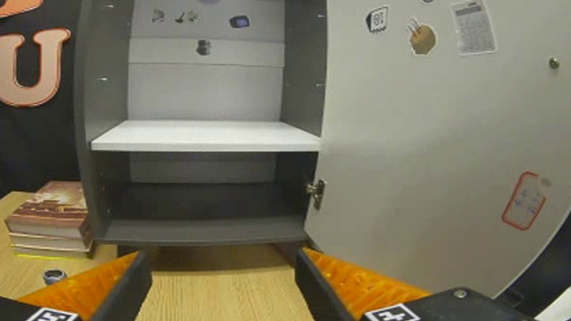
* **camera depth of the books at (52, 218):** 0.485 m.
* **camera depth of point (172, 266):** 0.574 m.
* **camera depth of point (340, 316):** 0.090 m.
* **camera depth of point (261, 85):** 0.738 m.
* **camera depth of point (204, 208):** 0.679 m.
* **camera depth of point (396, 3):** 0.277 m.
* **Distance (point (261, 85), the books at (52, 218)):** 0.608 m.
